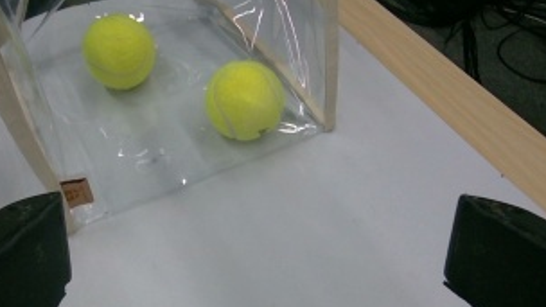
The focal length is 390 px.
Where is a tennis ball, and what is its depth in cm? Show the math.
Location: (117, 42)
Edges: (119, 13), (119, 88)
Apparent size = 88 − 13 = 75 px
Physical size ≈ 6.7 cm
Distance from the camera = focal length × physical size ÷ apparent size = 390 × 6.7 ÷ 75 = 34.8 cm
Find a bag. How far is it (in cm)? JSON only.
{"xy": [119, 144], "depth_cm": 34.8}
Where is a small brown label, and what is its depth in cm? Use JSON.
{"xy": [78, 192], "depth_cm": 27.2}
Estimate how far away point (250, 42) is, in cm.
42.2
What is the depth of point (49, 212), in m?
0.078
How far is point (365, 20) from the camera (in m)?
0.489
